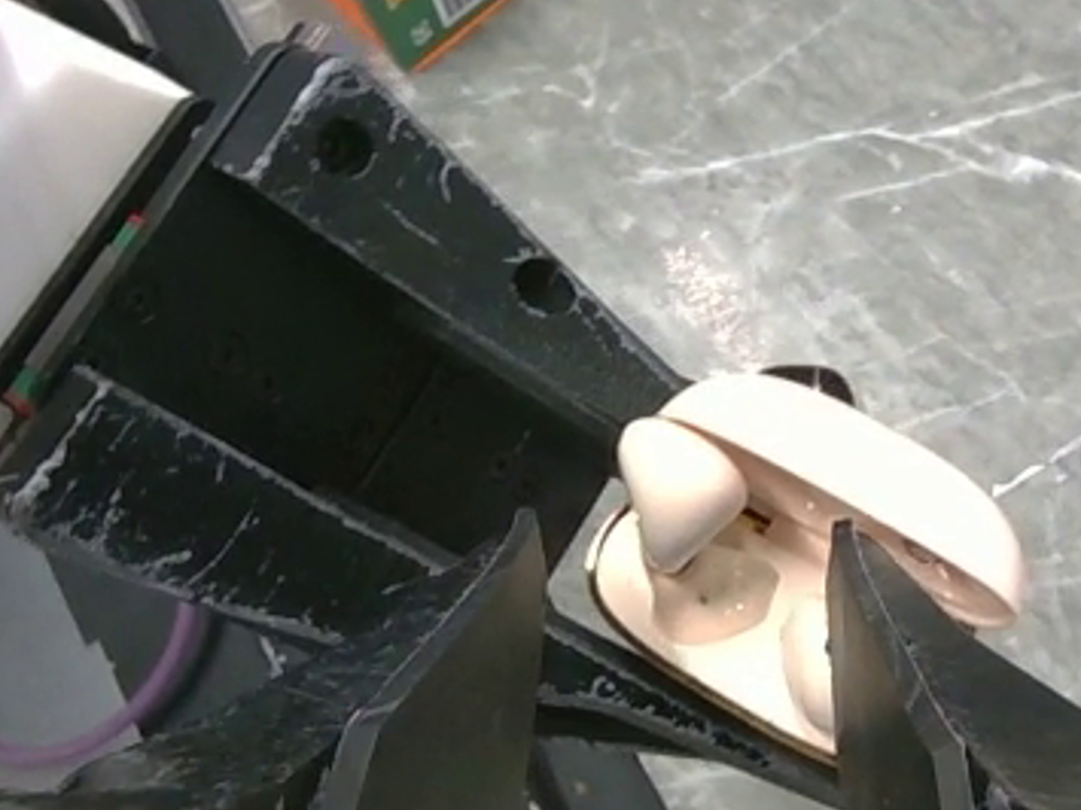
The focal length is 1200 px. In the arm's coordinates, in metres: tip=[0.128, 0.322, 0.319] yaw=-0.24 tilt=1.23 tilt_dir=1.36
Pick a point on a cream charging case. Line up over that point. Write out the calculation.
Cream charging case: at (817, 464)
Spot straight below the gripper: (684, 568)
Offset right in the picture ≈ 0.017 m
Offset up in the picture ≈ 0.011 m
Picture right, in the arm's axes = (cos(yaw), sin(yaw)) = (cos(-0.24), sin(-0.24)) = (0.971, -0.238)
Picture up, in the arm's axes = (-sin(yaw), cos(yaw)) = (0.238, 0.971)
Move = offset right × picture right + offset up × picture up = 0.017 × (0.971, -0.238) + 0.011 × (0.238, 0.971) = (0.019, 0.007) m
Goal = tip + move = (0.128, 0.322) + (0.019, 0.007) = (0.147, 0.329) m
Length of the move = √(0.019² + 0.007²) = 0.02025 m
Lined up before moving (within 0.02 m)? 0.02025 ≥ 0.02, so no
